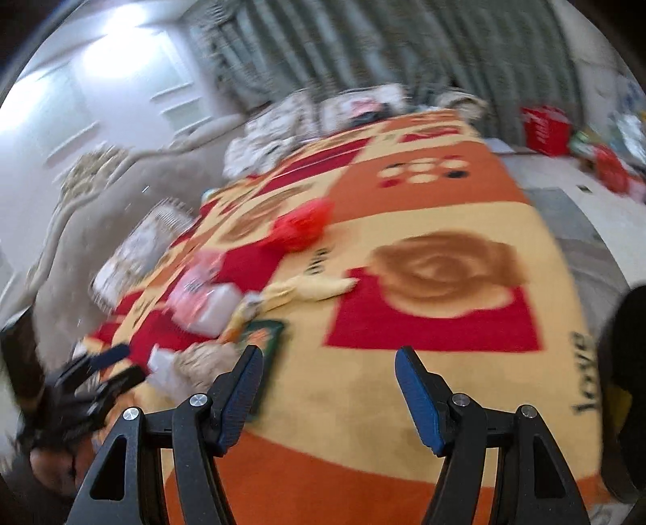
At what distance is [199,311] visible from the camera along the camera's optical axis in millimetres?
242

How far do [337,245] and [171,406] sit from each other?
0.262 m

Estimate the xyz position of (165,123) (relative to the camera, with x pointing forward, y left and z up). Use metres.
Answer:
(1.300, 1.216, 1.249)

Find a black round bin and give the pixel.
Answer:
(622, 363)

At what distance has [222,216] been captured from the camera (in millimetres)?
792

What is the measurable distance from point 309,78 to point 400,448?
215.4 centimetres

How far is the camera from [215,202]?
0.948m

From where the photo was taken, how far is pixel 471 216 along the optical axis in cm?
22.4

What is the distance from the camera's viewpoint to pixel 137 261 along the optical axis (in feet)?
2.835

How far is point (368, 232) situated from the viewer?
27.8 cm

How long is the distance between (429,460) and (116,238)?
141.8 centimetres

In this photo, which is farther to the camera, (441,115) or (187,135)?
(187,135)

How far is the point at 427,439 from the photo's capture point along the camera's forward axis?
0.218 feet

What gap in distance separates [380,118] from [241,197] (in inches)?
34.78

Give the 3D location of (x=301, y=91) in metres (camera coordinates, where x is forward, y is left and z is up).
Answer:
(1.530, 0.182, 1.552)

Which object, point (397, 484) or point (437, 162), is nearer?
point (397, 484)

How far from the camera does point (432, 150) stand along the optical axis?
0.397m

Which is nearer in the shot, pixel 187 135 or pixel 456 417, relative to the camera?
pixel 456 417

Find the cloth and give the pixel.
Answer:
(583,371)
